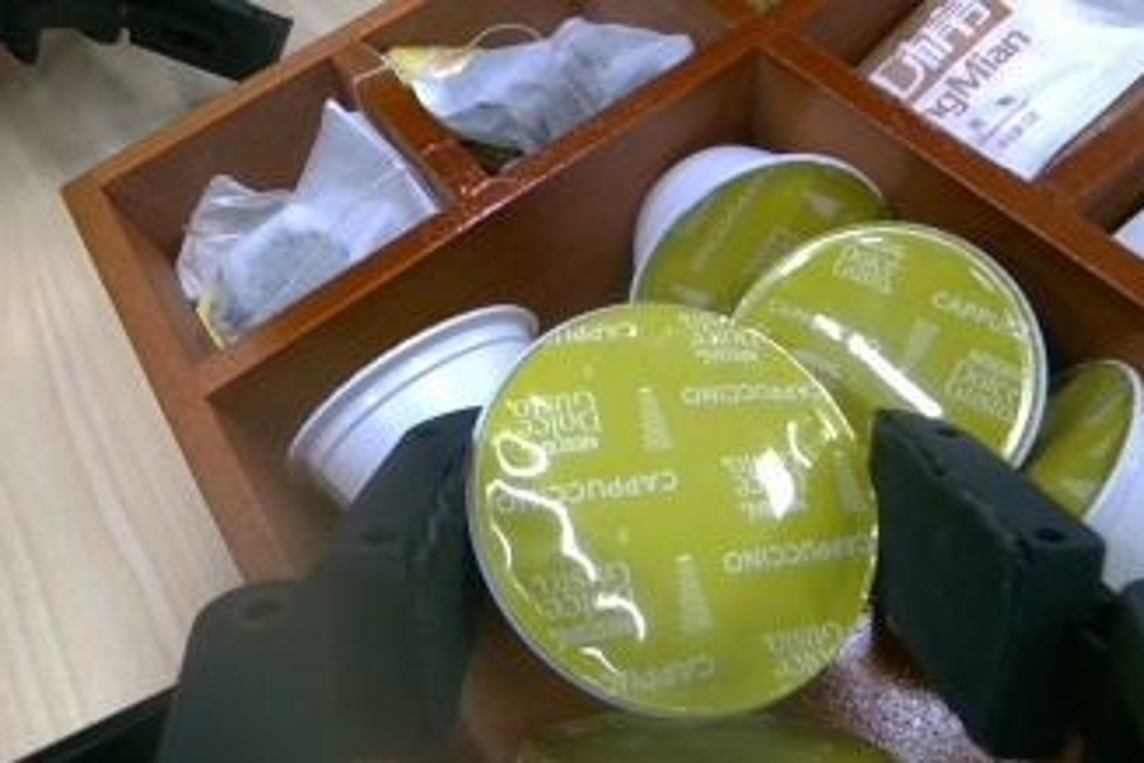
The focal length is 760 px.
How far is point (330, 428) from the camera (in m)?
0.124
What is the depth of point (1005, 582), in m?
0.069
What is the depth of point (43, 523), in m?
0.177
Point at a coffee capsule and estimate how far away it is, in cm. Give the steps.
Pixel: (673, 509)
Edges: (470, 509), (876, 509)
Size in pixels = 876 - 470 = 406 px
Actual size ~ 4.8 cm
Depth = focal length * actual size / size in pixels = 760 * 4.8 / 406 = 9.0 cm
